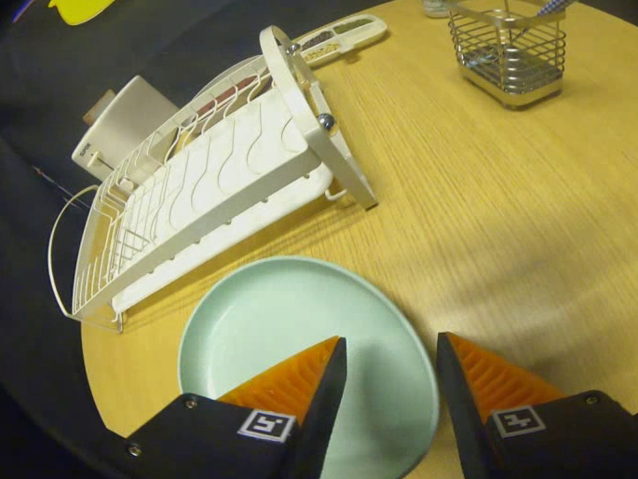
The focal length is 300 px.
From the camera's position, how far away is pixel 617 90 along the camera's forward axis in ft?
0.447

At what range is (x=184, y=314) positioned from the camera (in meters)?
0.290

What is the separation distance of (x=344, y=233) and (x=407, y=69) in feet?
0.794

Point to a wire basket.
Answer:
(509, 55)

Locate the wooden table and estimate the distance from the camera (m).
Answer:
(580,199), 0.135 m

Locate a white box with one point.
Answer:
[124,125]

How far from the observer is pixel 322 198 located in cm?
25.3

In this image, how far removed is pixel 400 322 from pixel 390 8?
66.4 centimetres

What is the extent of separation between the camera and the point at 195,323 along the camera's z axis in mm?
237

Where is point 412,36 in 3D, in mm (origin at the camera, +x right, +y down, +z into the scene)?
(113, -334, 330)

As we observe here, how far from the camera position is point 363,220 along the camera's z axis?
0.220 metres

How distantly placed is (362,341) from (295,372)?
0.069 metres

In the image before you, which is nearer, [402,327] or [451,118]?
[402,327]

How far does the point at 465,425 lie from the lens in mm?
73

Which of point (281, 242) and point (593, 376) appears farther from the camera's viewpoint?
point (281, 242)

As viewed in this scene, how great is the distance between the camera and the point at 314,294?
203 mm

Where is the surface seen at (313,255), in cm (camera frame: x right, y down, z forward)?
(-0.5, 1.4, 23.0)

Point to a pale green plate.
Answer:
(273, 330)

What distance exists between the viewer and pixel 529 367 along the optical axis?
4.61 inches

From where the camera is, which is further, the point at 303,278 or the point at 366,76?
the point at 366,76

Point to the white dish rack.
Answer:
(208,181)

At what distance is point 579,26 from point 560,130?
27.0 cm

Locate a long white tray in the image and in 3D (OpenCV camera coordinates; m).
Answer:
(345, 36), at (0.019, -0.364, 0.381)
